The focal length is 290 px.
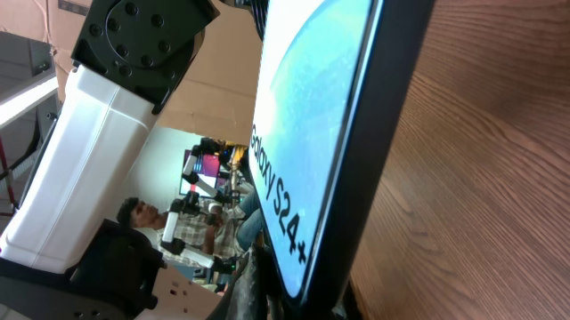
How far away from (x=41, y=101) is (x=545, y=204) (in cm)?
341.3

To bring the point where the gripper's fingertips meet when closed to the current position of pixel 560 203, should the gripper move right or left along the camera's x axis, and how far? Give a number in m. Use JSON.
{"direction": "right", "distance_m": 0.234}

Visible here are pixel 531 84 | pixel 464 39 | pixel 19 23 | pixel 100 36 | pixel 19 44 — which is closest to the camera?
pixel 100 36

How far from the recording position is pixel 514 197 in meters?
0.277

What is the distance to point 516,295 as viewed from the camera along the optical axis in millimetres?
259

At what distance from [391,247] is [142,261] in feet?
1.108

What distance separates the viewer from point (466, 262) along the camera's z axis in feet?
1.019

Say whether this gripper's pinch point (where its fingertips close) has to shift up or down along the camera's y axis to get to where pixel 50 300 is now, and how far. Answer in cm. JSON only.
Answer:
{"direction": "down", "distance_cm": 8.5}

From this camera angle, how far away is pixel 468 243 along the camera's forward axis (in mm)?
312

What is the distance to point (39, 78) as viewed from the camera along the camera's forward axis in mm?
2564

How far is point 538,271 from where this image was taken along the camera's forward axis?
9.71 inches

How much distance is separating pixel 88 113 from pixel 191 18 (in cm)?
9.6

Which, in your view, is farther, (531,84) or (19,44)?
(19,44)

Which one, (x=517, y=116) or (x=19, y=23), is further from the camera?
(x=19, y=23)

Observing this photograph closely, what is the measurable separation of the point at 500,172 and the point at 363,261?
27.0 centimetres

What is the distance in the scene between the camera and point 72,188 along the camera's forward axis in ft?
0.697

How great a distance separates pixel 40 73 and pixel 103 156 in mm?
3346

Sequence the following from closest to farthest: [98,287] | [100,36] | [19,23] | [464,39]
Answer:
[100,36], [98,287], [464,39], [19,23]

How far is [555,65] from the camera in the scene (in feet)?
0.875

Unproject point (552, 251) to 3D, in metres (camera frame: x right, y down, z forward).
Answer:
(0.226, 0.077, 0.240)

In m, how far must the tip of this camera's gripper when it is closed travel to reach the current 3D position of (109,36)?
0.166

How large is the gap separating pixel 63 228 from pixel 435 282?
386 mm

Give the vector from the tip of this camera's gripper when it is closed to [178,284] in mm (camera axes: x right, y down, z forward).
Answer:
(-121, 111, 240)

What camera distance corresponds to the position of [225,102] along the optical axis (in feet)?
3.122

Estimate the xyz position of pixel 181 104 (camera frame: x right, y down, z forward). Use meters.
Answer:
(-0.335, -0.181, 0.957)

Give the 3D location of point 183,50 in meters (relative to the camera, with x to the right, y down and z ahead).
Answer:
(-0.062, -0.069, 0.181)

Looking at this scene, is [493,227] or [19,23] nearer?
[493,227]
